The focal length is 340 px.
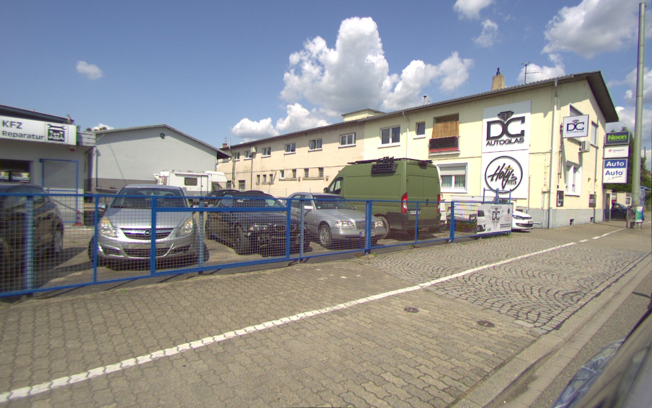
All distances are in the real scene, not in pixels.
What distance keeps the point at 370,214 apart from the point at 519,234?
7.47 metres

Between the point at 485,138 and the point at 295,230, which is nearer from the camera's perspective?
the point at 295,230

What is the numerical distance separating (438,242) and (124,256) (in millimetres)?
8385

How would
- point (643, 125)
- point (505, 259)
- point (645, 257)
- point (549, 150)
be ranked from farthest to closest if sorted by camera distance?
point (643, 125), point (549, 150), point (645, 257), point (505, 259)

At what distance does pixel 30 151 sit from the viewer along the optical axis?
36.2 feet

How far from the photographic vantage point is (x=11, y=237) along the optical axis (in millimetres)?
3970

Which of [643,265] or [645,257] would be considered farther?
[645,257]

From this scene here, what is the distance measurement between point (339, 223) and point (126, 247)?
406cm

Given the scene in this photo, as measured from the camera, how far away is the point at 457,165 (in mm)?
21119

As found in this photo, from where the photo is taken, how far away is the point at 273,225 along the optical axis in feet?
23.9

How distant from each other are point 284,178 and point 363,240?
28.2 m

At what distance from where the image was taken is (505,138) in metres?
18.8

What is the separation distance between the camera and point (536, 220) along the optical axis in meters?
15.1

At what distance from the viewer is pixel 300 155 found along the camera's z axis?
33418mm

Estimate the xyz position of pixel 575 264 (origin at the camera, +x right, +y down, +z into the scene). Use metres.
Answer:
(5.80, 1.41, 7.71)

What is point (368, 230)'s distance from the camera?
789cm

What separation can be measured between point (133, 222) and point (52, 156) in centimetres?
848

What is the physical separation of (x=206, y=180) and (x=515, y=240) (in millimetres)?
22749

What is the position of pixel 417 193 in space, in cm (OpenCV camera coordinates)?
(304, -21, 1071)

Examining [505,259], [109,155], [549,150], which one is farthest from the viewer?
[109,155]

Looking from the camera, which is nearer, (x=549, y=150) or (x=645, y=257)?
(x=645, y=257)

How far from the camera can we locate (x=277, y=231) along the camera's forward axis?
7278mm

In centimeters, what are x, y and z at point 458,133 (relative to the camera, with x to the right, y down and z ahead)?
(841, -393, 2072)
